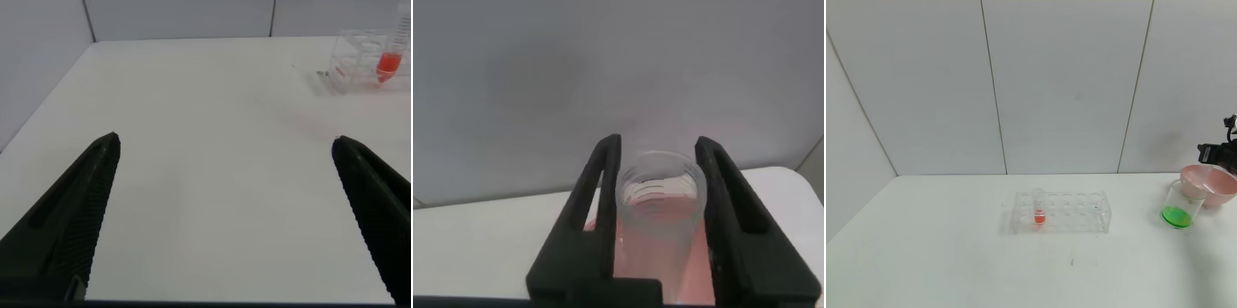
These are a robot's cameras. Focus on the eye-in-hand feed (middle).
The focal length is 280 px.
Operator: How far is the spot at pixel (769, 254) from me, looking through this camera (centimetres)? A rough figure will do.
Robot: Its depth is about 7 centimetres.
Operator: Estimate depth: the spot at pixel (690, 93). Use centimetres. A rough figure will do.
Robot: Approximately 20 centimetres.
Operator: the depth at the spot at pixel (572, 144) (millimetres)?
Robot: The camera is 233 millimetres from the spot at pixel (572, 144).
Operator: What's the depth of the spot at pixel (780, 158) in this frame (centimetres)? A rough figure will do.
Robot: The depth is 28 centimetres.
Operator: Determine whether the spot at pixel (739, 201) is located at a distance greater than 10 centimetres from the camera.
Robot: no
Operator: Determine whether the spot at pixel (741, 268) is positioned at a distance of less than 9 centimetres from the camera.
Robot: yes
